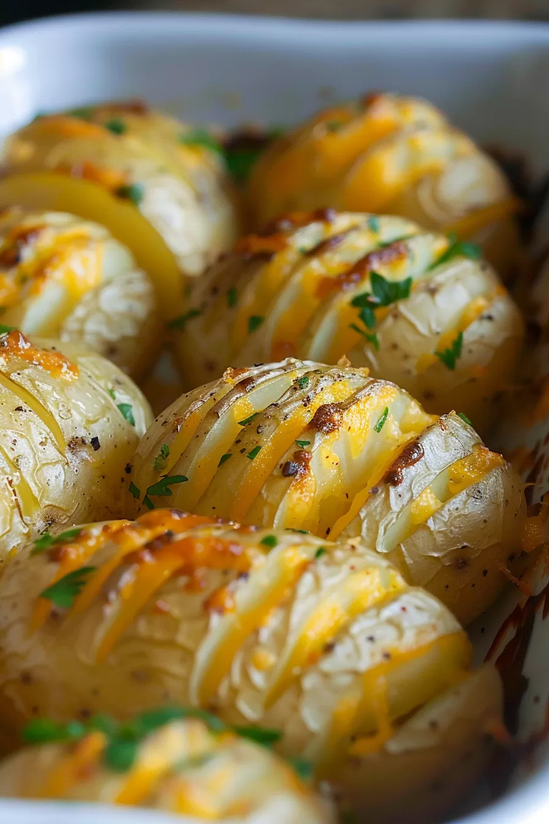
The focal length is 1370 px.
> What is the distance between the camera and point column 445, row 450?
11.3 in
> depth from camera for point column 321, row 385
11.4 in
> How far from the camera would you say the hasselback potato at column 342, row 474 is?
11.1 in
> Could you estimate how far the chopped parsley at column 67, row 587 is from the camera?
10.1 in
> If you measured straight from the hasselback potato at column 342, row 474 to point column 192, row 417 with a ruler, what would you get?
1.4 in
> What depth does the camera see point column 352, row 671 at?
9.6 in
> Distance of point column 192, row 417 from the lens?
11.5 in
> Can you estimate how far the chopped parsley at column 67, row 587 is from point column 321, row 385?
2.8 in
